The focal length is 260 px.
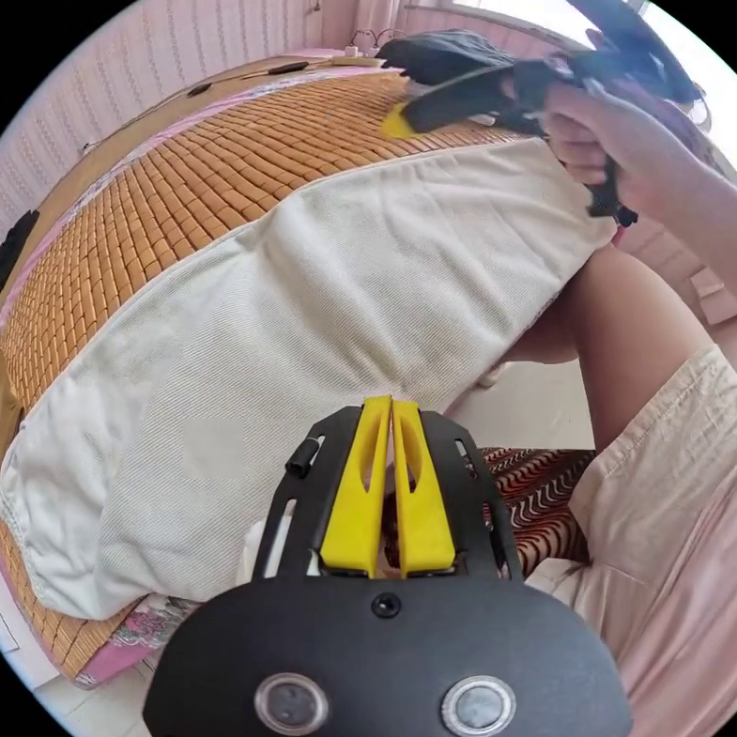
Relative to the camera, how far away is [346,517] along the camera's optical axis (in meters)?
0.066

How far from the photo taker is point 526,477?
37.8cm

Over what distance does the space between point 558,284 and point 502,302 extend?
0.115 meters

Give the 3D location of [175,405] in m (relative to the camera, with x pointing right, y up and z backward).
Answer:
(-0.175, -0.028, -0.202)

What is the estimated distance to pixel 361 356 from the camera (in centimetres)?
23.4

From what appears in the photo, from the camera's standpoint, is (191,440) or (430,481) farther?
(191,440)

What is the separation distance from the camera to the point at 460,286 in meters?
0.271

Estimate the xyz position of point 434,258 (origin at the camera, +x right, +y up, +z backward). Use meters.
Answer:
(0.071, 0.125, -0.279)

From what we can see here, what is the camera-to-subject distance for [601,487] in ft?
0.645

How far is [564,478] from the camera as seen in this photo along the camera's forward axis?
0.303 metres

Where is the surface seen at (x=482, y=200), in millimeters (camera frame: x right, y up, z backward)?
(160, 255, -327)

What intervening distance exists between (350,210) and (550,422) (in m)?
1.118

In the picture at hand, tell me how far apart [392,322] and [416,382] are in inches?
2.40

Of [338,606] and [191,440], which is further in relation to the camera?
[191,440]

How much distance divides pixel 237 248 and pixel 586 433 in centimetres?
137.4

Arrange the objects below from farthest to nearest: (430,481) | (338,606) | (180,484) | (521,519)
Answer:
(521,519)
(180,484)
(430,481)
(338,606)

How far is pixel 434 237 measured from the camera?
291 millimetres

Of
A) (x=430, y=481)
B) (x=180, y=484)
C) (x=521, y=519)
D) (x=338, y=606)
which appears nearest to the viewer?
(x=338, y=606)

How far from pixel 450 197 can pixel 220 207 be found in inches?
12.85

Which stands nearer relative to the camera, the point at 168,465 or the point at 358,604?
the point at 358,604

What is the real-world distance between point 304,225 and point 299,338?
0.136 meters

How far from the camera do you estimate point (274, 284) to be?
243 millimetres

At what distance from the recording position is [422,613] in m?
0.038
